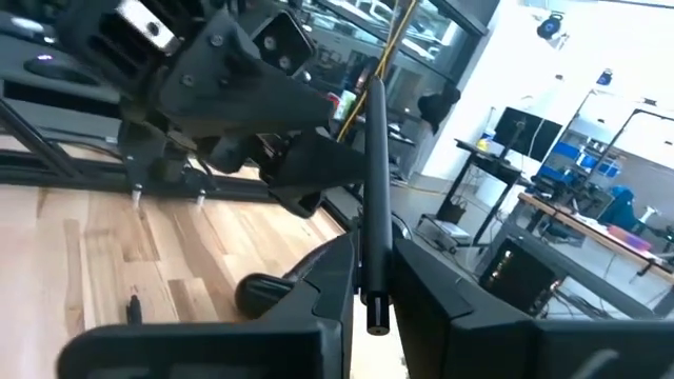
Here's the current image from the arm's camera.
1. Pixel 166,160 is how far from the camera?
Approximately 59.3 centimeters
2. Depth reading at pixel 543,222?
Approximately 309.0 centimeters
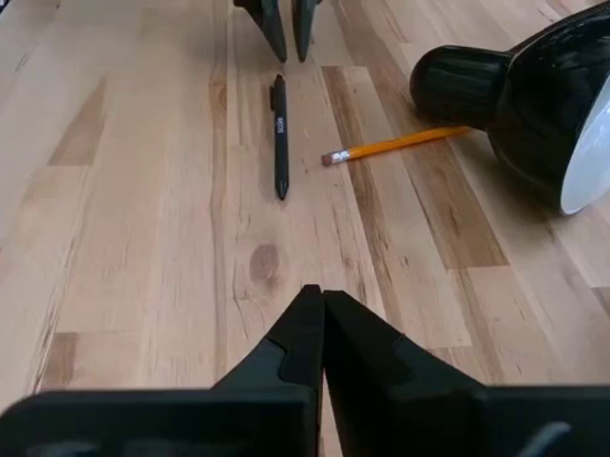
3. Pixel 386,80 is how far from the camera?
Approximately 38.5 centimeters
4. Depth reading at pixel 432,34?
Approximately 45.1 centimeters
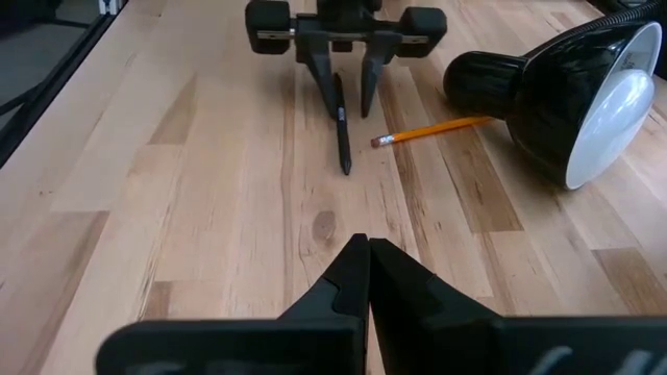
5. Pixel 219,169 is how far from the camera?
Approximately 27.7 centimeters
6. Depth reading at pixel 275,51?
Approximately 32.2 centimeters
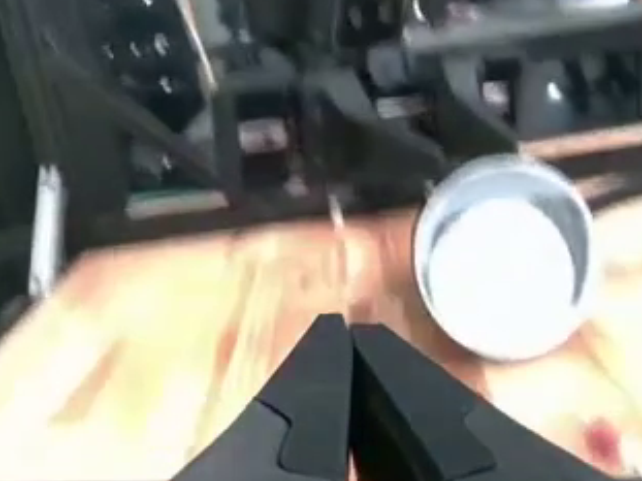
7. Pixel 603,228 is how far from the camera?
Approximately 61.8 centimeters
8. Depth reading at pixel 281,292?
Approximately 60.5 centimeters
